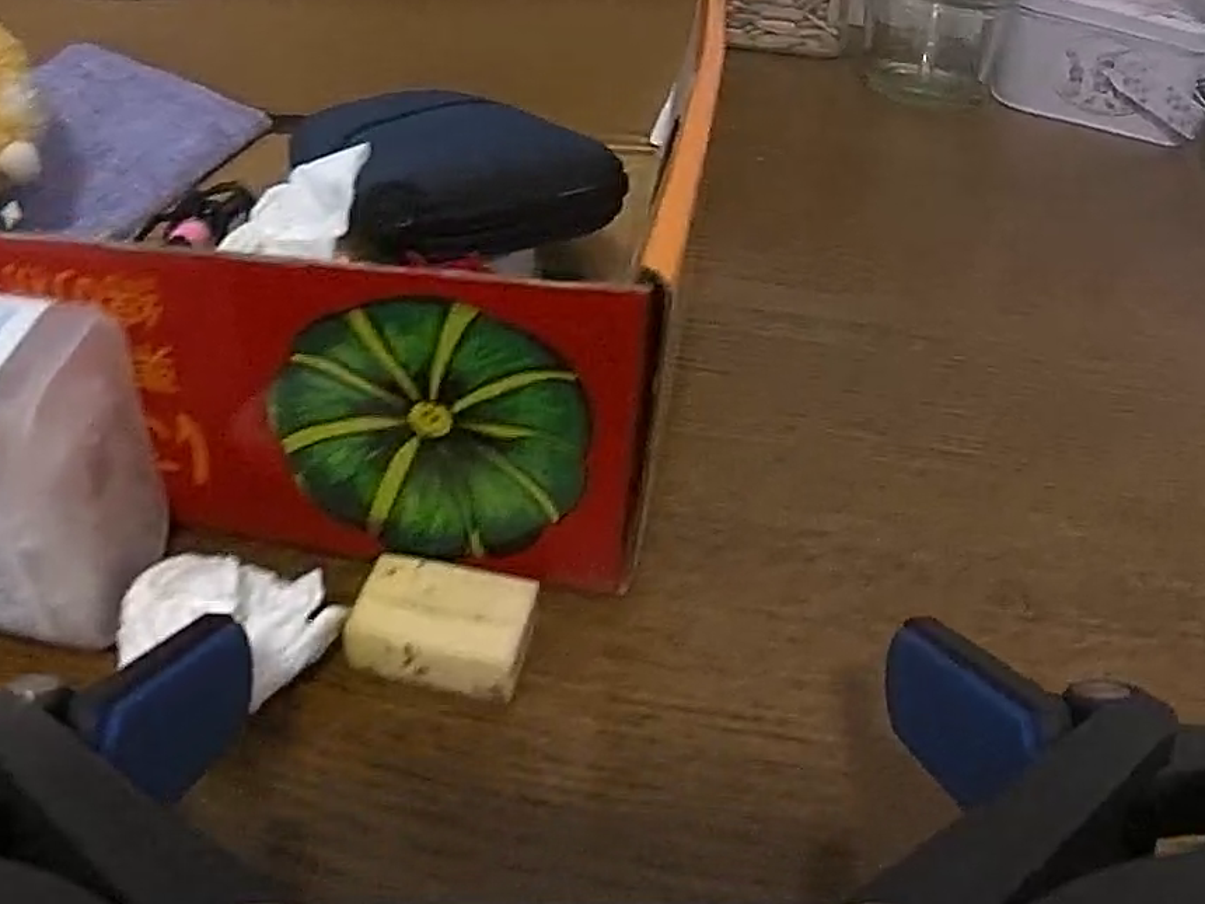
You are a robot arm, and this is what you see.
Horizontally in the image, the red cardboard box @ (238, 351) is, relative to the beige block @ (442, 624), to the left.
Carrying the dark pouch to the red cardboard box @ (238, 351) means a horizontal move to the left in the frame.
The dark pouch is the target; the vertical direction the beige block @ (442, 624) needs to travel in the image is up.
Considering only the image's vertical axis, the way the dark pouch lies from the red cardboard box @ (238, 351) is up.
